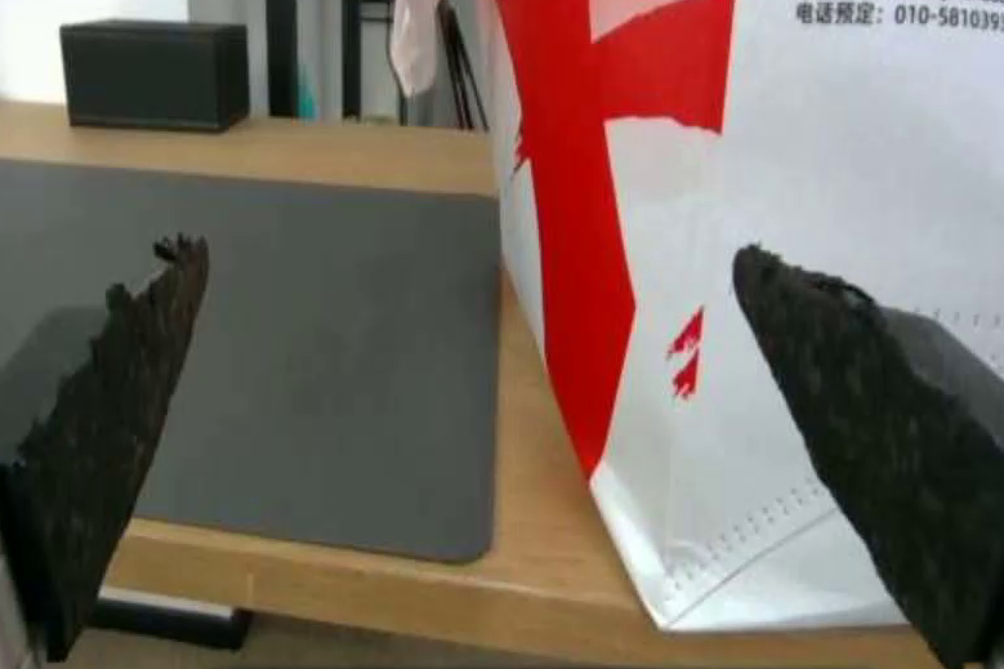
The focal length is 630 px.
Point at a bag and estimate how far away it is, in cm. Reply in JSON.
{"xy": [757, 17], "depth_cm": 18.7}
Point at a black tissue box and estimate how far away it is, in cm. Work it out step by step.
Location: (138, 75)
Endpoints: (64, 71), (247, 78)
Apparent span = √((247 - 64)² + (78 - 71)²) = 183 px
Real span ≈ 22.7 cm
Depth = focal length · real span / apparent span = 630 · 22.7 / 183 = 78.1 cm
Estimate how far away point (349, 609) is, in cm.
27.0
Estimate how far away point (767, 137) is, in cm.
19.4
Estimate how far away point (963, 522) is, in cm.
8.0
